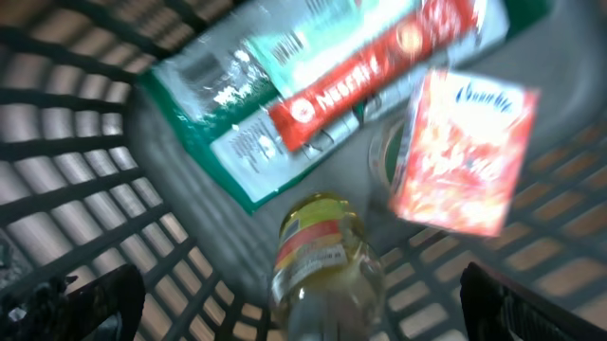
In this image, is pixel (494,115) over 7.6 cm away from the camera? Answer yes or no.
yes
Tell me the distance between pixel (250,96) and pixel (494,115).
Straight line: 16.5 cm.
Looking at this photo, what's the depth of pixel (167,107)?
Depth: 23.9 cm.
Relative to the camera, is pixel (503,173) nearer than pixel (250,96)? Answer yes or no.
yes
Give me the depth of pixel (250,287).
Depth: 27.1 cm.
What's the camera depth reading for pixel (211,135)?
Maybe 24.4 cm.
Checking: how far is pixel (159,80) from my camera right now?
Close to 23.8 cm.
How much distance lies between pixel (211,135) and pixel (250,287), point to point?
That's roughly 13.6 cm.
